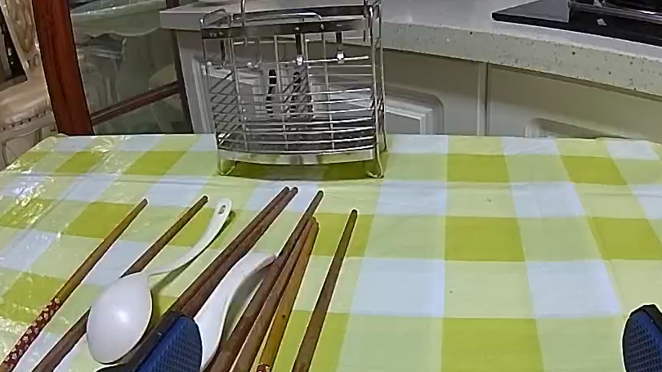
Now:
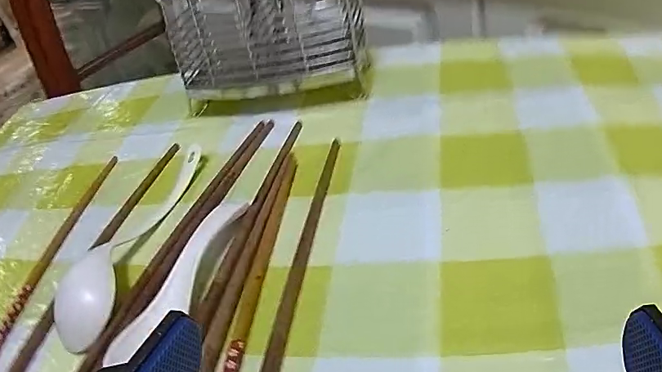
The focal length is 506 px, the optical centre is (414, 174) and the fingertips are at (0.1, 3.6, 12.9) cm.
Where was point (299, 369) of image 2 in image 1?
out of view
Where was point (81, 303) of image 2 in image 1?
[115, 321]
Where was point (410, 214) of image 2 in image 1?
[418, 277]
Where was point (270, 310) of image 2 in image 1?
[293, 344]
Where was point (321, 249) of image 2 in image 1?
[340, 299]
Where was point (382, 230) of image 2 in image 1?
[393, 288]
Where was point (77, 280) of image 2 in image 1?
[112, 301]
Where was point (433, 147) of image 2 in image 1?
[439, 225]
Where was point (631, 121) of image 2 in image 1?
[613, 215]
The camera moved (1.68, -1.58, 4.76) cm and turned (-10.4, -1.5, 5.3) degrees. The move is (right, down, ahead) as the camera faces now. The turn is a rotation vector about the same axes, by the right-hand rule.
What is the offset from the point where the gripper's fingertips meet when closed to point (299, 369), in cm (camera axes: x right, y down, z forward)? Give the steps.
Same point in image 1: out of view, so can't triangulate
Estimated depth ≈ 21.2 cm
Right of the camera ≈ -5.2 cm
Down from the camera ≈ 8.8 cm
Offset = (right, down, depth) - fingertips = (-5.2, 8.8, 21.2) - (0.1, 3.6, 12.9) = (-5.3, 5.2, 8.3) cm
Between the fingers? no
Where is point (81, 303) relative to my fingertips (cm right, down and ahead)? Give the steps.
Same point in image 1: (115, 321)
Lens distortion: too large to triangulate
Estimated depth ≈ 22.5 cm
Right of the camera ≈ -18.1 cm
Down from the camera ≈ 7.0 cm
Offset = (right, down, depth) - fingertips = (-18.1, 7.0, 22.5) - (0.1, 3.6, 12.9) = (-18.2, 3.4, 9.6) cm
Between the fingers? no
